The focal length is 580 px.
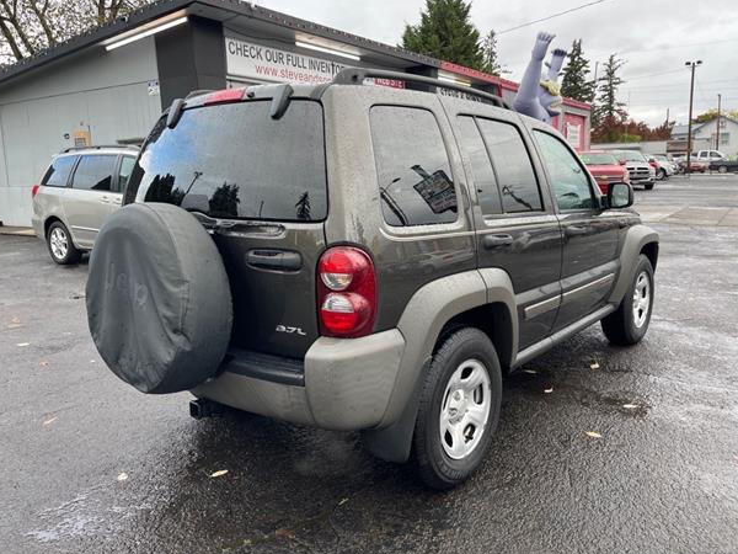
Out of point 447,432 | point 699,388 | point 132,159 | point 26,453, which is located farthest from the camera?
point 132,159

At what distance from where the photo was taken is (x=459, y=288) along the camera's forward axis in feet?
9.17

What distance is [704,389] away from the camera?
13.5 ft

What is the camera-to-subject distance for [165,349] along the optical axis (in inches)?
99.0

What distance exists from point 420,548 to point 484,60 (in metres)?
34.2

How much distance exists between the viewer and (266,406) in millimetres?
2637

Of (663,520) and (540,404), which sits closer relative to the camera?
(663,520)

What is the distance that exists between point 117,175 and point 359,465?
7.47 metres

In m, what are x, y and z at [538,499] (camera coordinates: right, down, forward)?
(0.82, 1.08, 2.84)

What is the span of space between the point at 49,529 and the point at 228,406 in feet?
3.13

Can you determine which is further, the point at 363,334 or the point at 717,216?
the point at 717,216

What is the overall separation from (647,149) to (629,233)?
80930 mm

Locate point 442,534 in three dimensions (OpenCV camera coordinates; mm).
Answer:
(325, 1144, 2595)

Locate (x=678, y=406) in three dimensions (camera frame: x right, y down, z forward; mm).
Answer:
(2041, 856, 3836)

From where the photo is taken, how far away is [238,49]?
11650 millimetres

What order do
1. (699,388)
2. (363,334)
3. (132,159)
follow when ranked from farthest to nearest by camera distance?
(132,159) → (699,388) → (363,334)

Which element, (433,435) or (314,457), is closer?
(433,435)

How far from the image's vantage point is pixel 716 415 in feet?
12.1

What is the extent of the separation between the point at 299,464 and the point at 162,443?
92 cm

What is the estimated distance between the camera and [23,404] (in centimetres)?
421

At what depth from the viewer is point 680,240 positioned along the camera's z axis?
38.2ft

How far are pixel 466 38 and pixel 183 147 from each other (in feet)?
103

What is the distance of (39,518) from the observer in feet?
9.24
